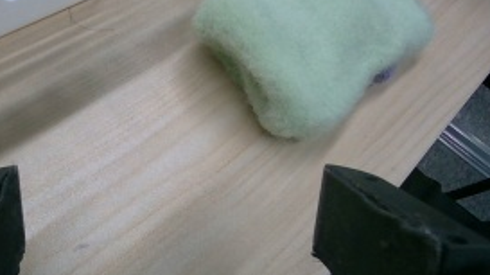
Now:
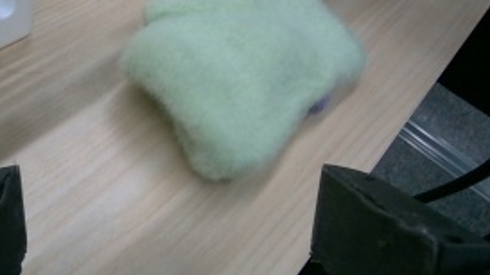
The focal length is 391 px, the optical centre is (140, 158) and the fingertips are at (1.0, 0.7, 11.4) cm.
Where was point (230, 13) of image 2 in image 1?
out of view
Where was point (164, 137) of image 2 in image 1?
[232, 96]
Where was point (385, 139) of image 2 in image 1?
[448, 112]
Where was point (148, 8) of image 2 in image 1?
out of view
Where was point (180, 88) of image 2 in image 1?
[258, 44]
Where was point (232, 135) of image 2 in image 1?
[306, 93]
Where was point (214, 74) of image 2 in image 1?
[289, 33]
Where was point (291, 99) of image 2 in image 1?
[362, 63]
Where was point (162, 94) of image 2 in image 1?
[240, 49]
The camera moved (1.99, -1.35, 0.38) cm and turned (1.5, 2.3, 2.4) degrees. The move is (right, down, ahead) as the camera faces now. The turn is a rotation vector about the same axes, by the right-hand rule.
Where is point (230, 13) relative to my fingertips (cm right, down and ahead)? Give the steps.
In image 1: out of view, so can't triangulate
Depth by eye ≈ 16.0 cm
Right of the camera = (x - centre x) · depth / focal length = (230 - 140) · 16.0 / 391 = 3.7 cm
Down from the camera = (y - centre y) · depth / focal length = (13 - 158) · 16.0 / 391 = -5.9 cm
From the fingertips = (right, down, depth) - fingertips = (3.7, -5.9, 16.0) - (1.0, 0.7, 11.4) = (2.7, -6.6, 4.6) cm
Would closing now pinch that exact spot? no
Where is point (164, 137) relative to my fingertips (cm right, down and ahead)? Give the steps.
In image 1: (232, 96)
Lens distortion: small
Without the rotation = (232, 96) rotated by (-1.5, -2.3, -2.4) degrees = (213, 104)
Disparity in x = 213 - 164 = 49 px
Pixels from centre = 213 - 140 = 73 px
Depth = (focal length · move right - pixels from centre · move ahead) / disparity = (391 · 1.99 - 73 · 0.38) / 49 = (778.09 - 27.74) / 49 = 750.35 / 49 = 15.3 cm
Right of the camera = (x - centre x) · depth / focal length = (164 - 140) · 15.3 / 391 = 0.9 cm
Down from the camera = (y - centre y) · depth / focal length = (137 - 158) · 15.3 / 391 = -0.8 cm
From the fingertips = (right, down, depth) - fingertips = (0.9, -0.8, 15.3) - (1.0, 0.7, 11.4) = (-0.1, -1.5, 3.9) cm
Would closing now pinch that exact spot? no
